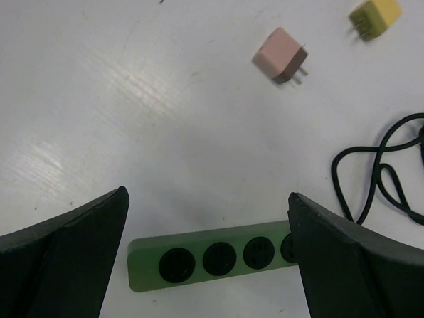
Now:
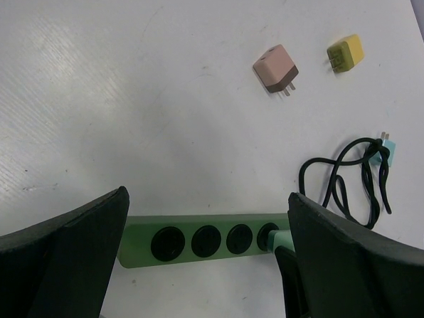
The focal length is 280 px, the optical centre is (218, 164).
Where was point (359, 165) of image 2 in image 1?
[417, 146]
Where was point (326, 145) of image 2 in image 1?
[364, 130]
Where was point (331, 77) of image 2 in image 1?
[359, 48]
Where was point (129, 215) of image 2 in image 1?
[139, 237]
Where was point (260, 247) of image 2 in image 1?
[286, 260]
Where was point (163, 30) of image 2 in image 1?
[143, 46]
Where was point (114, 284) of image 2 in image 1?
[135, 304]
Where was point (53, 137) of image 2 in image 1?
[53, 174]
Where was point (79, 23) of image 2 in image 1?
[58, 61]
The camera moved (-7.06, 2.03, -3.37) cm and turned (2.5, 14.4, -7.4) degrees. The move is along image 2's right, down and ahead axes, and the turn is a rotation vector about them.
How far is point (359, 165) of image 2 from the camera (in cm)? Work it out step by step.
Match in image 1: (417, 146)
Lens distortion: small
Without the rotation = (417, 146) rotated by (-2.5, -14.4, 7.4) degrees = (325, 178)
Disparity in x = 325 - 359 = -34 px
Pixels from centre = 325 - 218 = 107 px
Depth = (focal length * move right - pixels from centre * move ahead) / disparity = (280 * (-7.06) - 107 * (-3.37)) / (-34) = (-1976.8 - (-360.59)) / (-34) = -1616.21 / (-34) = 47.5 cm
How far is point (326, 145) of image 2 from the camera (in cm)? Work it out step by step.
Match in image 1: (364, 130)
Lens distortion: small
Without the rotation = (364, 130) rotated by (-2.5, -14.4, 7.4) degrees = (285, 158)
Disparity in x = 285 - 326 = -41 px
Pixels from centre = 285 - 218 = 67 px
Depth = (focal length * move right - pixels from centre * move ahead) / disparity = (280 * (-7.06) - 67 * (-3.37)) / (-41) = (-1976.8 - (-225.79)) / (-41) = -1751.01 / (-41) = 42.7 cm
